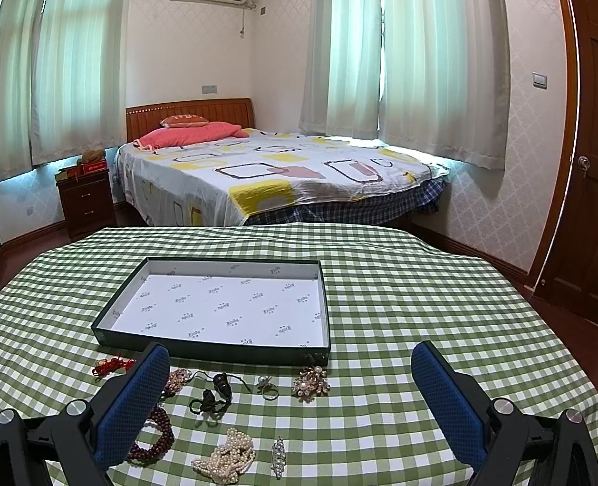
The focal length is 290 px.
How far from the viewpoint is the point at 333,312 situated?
1.435ft

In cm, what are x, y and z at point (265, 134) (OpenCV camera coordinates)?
(-29.8, -100.0, 256.7)

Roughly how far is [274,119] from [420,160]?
159.2 centimetres

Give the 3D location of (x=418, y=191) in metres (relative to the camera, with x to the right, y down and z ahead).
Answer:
(0.630, -0.280, 1.450)

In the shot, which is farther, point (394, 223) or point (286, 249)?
point (394, 223)

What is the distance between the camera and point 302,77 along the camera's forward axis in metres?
2.317

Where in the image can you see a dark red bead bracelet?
(156, 437)

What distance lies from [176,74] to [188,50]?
30.1 cm

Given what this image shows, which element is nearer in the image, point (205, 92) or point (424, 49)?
point (424, 49)

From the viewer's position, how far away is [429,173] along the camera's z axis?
152.1 cm

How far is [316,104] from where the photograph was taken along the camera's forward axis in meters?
2.173

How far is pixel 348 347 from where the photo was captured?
0.368 meters

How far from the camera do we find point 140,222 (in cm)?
207.2

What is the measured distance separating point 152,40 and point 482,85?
2.700 metres

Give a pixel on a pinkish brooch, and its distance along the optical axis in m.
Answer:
[177,381], 0.296 m

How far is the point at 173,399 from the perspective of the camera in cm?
27.6

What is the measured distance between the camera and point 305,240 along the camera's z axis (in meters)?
0.712

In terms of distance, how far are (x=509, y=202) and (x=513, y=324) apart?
1366mm

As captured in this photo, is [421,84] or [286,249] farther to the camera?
[421,84]
